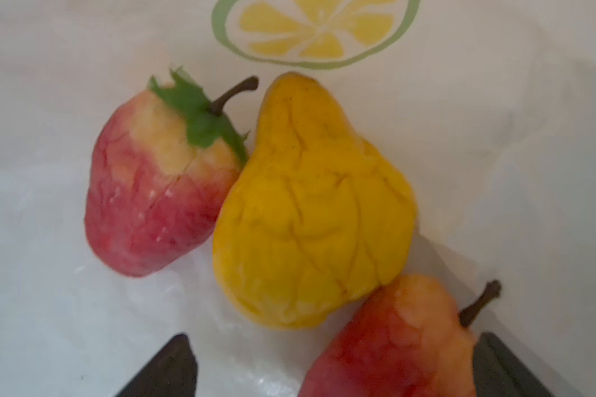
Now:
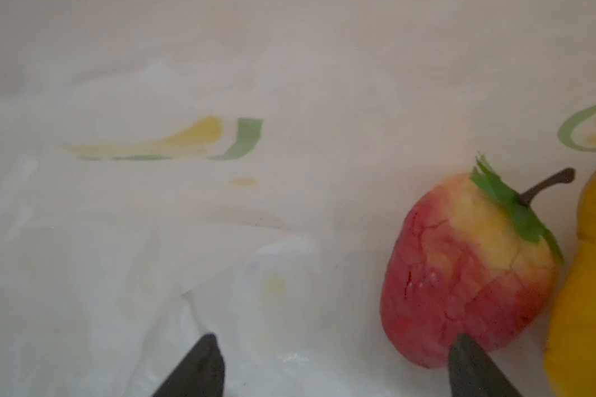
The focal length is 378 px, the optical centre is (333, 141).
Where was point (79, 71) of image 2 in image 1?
out of view
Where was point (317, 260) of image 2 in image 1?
[17, 196]
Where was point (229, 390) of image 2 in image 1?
out of view
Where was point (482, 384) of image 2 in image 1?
on the gripper
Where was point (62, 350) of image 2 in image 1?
out of view
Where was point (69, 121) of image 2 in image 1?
out of view
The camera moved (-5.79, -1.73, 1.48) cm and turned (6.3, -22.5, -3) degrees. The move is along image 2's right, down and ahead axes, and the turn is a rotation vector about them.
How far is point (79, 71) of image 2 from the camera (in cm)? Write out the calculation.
In image 1: out of view, so can't triangulate
Depth ~ 31.2 cm
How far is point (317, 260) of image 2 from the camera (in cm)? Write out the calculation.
In image 1: (17, 196)
Lens distortion: small, but non-square pixels can throw off triangulation
Depth ~ 18.3 cm
